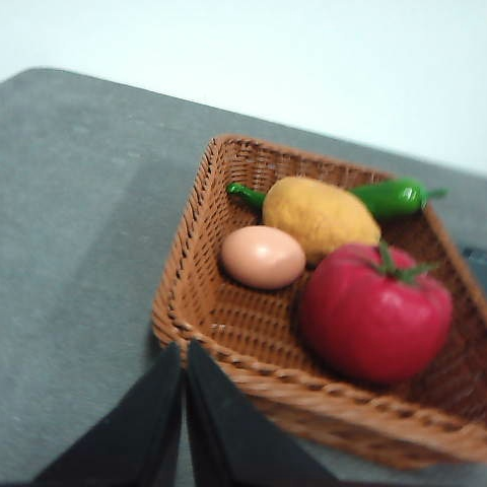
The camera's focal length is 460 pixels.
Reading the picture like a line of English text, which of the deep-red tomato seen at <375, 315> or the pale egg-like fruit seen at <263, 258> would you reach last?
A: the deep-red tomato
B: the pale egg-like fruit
A

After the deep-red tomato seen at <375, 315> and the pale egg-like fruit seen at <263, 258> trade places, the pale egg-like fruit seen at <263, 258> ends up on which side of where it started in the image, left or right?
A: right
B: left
A

